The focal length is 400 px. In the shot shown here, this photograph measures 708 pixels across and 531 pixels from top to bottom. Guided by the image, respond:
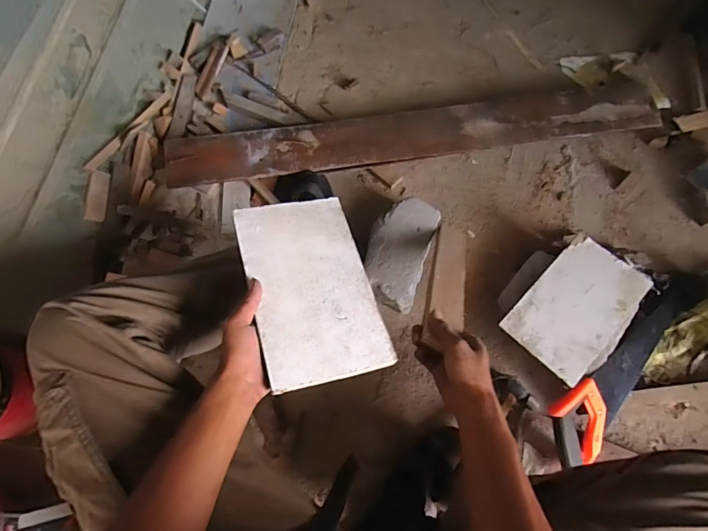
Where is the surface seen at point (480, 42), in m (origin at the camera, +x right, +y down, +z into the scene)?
(0.316, -0.557, 1.010)

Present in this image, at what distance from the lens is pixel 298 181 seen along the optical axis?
82.2 centimetres

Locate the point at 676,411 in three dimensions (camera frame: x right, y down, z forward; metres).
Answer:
(0.566, 0.257, 0.710)

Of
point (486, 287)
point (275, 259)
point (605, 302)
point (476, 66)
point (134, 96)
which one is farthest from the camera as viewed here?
point (476, 66)

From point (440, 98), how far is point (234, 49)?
509mm

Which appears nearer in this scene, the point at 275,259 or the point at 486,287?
the point at 275,259

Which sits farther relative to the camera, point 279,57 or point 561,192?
point 279,57

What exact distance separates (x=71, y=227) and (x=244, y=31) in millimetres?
641

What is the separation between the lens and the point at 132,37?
911 mm

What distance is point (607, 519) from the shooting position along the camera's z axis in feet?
1.37

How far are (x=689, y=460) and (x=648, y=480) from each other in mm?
57

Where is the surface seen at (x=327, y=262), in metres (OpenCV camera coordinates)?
(-0.034, -0.004, 0.528)

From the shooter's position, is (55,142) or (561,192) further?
(561,192)

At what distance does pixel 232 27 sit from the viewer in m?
1.03

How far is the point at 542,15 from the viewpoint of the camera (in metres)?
1.04

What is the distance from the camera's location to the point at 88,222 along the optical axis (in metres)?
0.78

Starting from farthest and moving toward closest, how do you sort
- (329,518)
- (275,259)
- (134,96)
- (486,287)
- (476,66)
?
(476,66), (134,96), (486,287), (275,259), (329,518)

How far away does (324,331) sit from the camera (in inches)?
18.95

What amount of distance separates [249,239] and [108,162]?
508 millimetres

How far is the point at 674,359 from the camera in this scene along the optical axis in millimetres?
737

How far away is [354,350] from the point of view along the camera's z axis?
47.8 centimetres

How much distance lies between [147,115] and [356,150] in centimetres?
47.2

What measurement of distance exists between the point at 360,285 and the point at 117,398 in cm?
29.2
